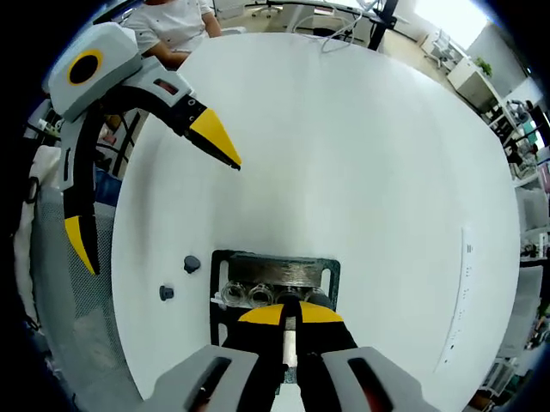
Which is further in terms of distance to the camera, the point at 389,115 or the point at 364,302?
the point at 389,115

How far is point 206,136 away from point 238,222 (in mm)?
107

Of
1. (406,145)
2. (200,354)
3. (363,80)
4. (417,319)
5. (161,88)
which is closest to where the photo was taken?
(200,354)

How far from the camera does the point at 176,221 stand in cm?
19.0

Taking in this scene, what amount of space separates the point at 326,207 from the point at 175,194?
18.3cm

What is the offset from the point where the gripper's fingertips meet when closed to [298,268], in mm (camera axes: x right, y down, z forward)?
(8, -20, 20)

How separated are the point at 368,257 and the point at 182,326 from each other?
24.0cm

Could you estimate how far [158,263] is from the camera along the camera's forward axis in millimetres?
181

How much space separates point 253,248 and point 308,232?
0.201 ft

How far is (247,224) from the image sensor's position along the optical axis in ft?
0.635

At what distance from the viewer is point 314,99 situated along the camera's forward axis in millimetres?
228

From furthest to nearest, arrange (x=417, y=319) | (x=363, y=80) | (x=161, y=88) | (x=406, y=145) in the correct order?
1. (x=363, y=80)
2. (x=406, y=145)
3. (x=417, y=319)
4. (x=161, y=88)

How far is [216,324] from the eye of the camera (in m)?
0.170

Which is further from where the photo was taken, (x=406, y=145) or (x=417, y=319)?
(x=406, y=145)

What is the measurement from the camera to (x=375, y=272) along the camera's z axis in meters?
0.190

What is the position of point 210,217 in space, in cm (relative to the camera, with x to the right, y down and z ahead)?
(-8.2, 0.0, 19.3)

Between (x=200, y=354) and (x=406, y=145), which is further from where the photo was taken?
(x=406, y=145)

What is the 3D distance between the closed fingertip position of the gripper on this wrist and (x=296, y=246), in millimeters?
74

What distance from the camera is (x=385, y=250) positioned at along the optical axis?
0.195 m

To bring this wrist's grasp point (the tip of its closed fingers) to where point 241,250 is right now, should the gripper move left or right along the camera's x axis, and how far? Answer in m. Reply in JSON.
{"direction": "left", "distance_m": 0.050}

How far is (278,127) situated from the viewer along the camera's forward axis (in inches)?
8.48

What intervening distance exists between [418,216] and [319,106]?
210 mm

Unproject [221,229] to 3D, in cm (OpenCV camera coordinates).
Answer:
(-6.9, 1.3, 19.2)

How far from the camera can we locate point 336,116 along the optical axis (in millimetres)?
223

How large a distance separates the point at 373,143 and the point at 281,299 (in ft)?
0.748

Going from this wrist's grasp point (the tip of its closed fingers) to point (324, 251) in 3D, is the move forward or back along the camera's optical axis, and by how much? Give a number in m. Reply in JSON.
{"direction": "forward", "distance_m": 0.066}

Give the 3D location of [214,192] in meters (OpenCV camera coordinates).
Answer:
(-0.080, -0.029, 0.198)
